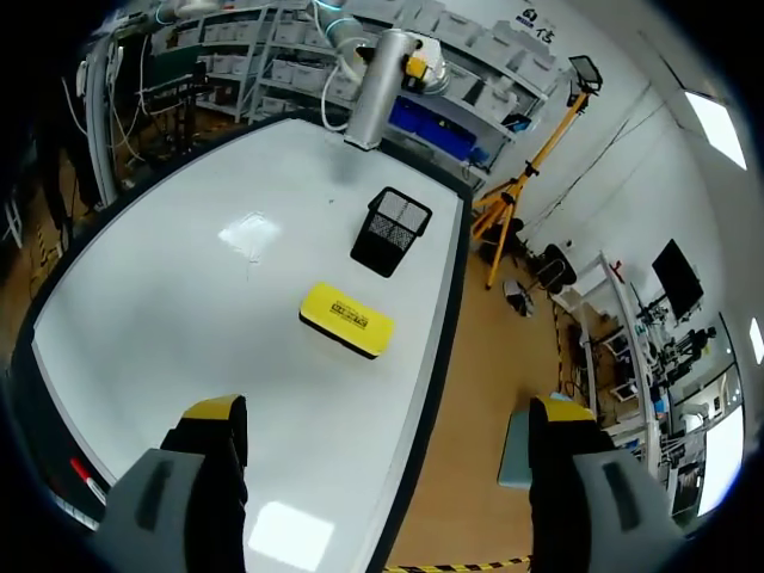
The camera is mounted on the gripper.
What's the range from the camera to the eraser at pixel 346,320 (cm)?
~28.5 cm
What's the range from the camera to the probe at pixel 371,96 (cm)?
~25.8 cm
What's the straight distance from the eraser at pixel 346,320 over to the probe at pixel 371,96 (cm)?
~29.3 cm
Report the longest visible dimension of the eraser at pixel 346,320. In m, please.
~0.110 m
